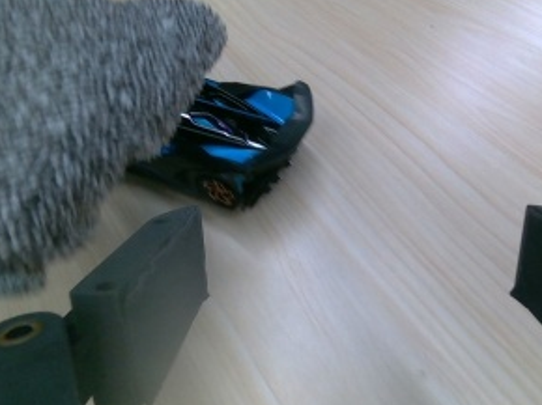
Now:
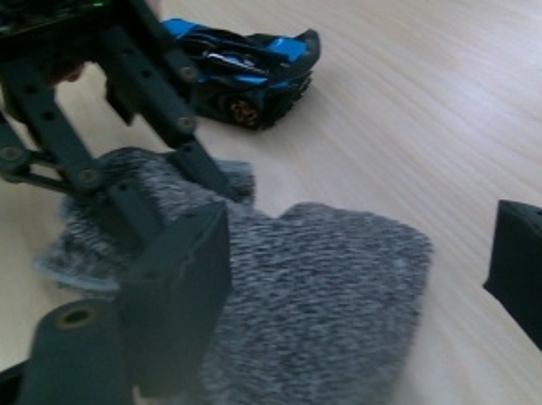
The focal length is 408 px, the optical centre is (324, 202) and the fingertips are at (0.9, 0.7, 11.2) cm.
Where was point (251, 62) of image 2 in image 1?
[228, 126]
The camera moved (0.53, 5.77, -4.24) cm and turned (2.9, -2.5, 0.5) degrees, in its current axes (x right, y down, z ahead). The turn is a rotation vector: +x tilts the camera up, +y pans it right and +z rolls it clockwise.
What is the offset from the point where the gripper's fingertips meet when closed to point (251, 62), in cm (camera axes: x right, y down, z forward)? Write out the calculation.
In image 1: (228, 126)
Lens distortion: small
With the camera's turn undone = (228, 126) rotated by (-2.9, 2.5, -0.5) degrees = (247, 149)
Disparity in y = 149 - 62 = 87 px
Pixels from centre = 149 - 202 = -53 px
Depth = (focal length × move down - pixels from centre × move ahead) / disparity = (408 × 5.77 - (-53) × (-4.24)) / 87 = (2354.16 - 224.72) / 87 = 2129.44 / 87 = 24.5 cm
Right of the camera = (x - centre x) × depth / focal length = (251 - 324) × 24.5 / 408 = -4.4 cm
Down from the camera = (y - centre y) × depth / focal length = (62 - 202) × 24.5 / 408 = -8.4 cm
From the fingertips = (right, down, depth) - fingertips = (-4.4, -8.4, 24.5) - (0.9, 0.7, 11.2) = (-5.3, -9.1, 13.3) cm
Would the fingertips close on that exact spot? no
